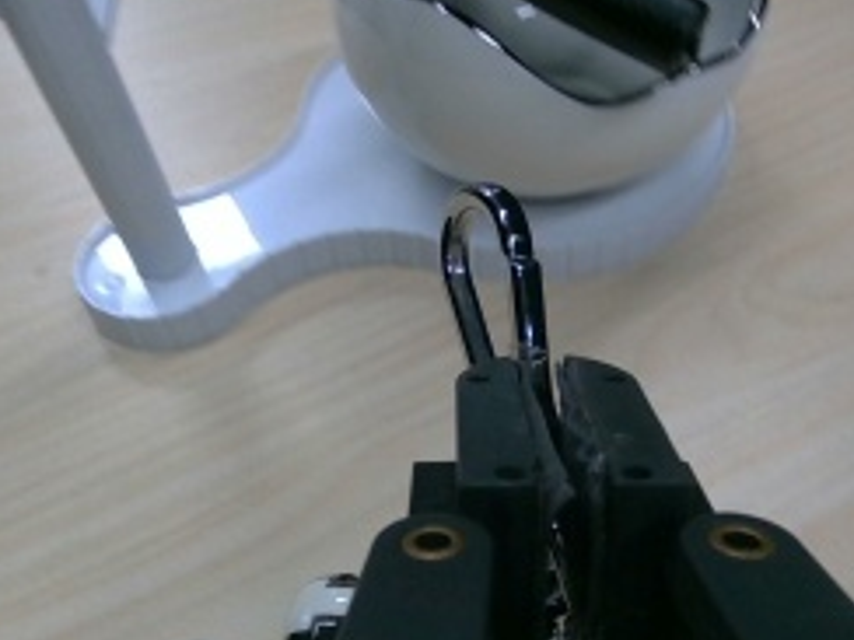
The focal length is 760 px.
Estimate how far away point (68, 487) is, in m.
0.212
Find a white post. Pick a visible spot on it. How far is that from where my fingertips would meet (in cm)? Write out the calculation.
Where the fingertips would meet: at (543, 418), depth ~ 11.4 cm
White post: at (54, 22), depth ~ 18.0 cm
Ahead = object depth - fingertip depth = 18.0 - 11.4 = 6.6 cm
Right of the fingertips ~ -11.1 cm
Down from the fingertips ~ -9.0 cm
Total distance = sqrt(ahead**2 + right**2 + down**2) = sqrt(6.6**2 + (-11.1)**2 + (-9.0)**2) = 15.7 cm
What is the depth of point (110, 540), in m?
0.202
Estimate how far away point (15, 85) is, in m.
0.340
